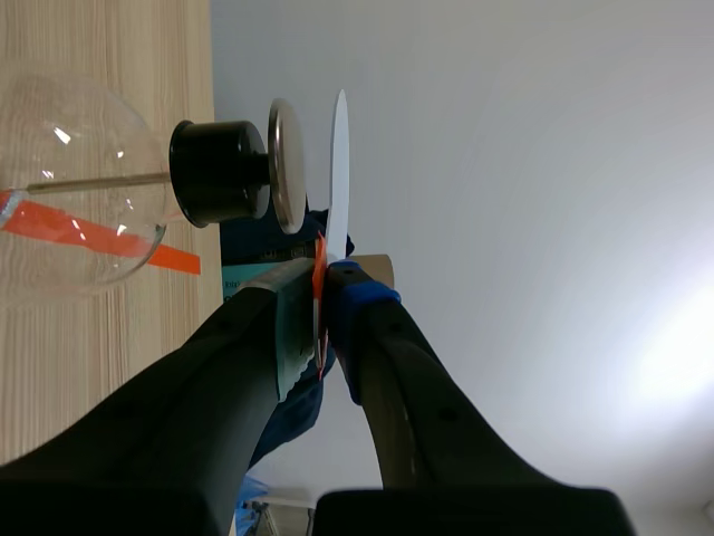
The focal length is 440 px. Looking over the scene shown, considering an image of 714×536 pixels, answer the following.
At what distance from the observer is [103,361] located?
0.277m

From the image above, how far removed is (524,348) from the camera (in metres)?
1.361

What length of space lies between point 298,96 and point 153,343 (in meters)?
0.684

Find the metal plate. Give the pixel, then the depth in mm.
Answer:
(287, 151), 151 mm

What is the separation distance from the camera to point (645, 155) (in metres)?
0.980

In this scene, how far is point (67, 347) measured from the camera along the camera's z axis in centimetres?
24.8

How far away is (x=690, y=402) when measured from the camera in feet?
5.087

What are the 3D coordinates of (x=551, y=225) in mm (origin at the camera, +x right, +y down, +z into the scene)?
(467, -100, 1083)

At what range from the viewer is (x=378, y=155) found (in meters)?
0.970

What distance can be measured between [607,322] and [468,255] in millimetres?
521

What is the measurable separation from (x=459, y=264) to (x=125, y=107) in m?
0.938

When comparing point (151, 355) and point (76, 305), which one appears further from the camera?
point (151, 355)

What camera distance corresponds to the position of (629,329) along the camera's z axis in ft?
4.312

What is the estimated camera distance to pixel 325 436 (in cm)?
167.0

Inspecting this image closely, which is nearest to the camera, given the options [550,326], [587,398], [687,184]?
[687,184]

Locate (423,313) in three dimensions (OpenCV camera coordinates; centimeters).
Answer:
(17.1, 13.8, 126.2)

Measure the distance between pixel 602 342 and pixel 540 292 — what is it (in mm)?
326

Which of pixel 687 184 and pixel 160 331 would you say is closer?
pixel 160 331
